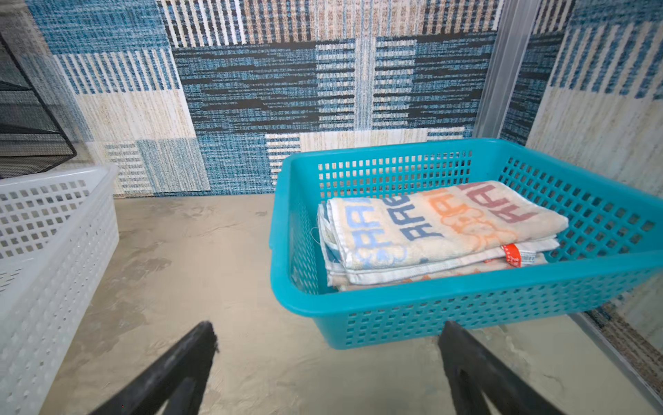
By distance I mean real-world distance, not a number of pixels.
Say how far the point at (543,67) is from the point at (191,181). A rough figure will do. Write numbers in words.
Six hundred fifty-five millimetres.

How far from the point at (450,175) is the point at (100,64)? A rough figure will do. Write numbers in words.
Six hundred forty-three millimetres.

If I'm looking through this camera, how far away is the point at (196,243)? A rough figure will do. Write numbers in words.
Three hundred fifty-nine millimetres.

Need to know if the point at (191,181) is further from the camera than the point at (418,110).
Yes.

